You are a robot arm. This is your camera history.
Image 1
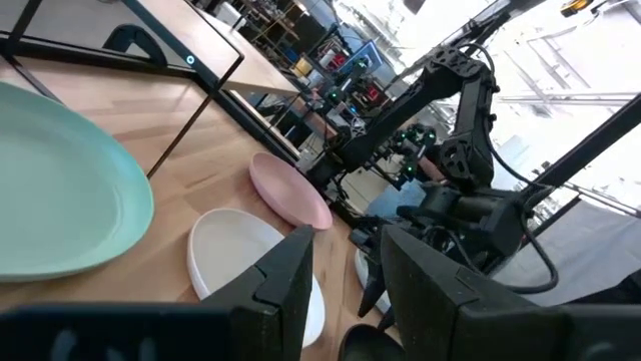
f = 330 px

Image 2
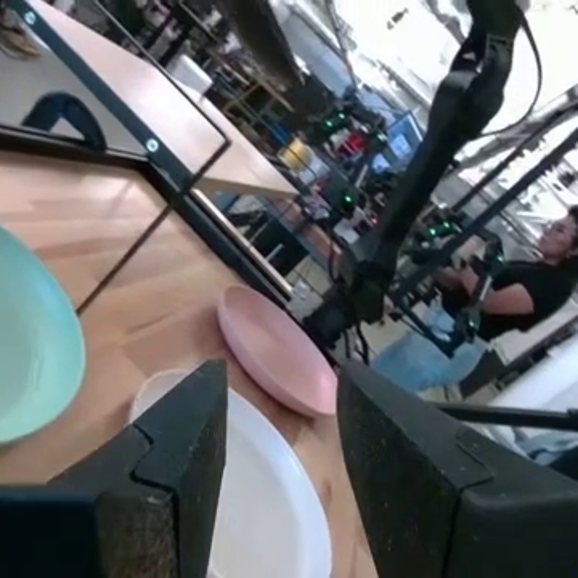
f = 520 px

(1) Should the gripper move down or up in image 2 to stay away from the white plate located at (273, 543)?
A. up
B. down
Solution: A. up
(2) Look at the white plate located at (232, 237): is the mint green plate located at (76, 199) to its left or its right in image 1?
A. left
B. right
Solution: A. left
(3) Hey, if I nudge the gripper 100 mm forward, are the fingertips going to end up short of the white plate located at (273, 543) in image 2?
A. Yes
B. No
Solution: A. Yes
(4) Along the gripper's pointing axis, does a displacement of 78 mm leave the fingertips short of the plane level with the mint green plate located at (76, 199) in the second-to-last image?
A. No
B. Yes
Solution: B. Yes
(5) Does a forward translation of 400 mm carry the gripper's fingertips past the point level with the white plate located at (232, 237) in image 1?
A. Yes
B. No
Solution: A. Yes
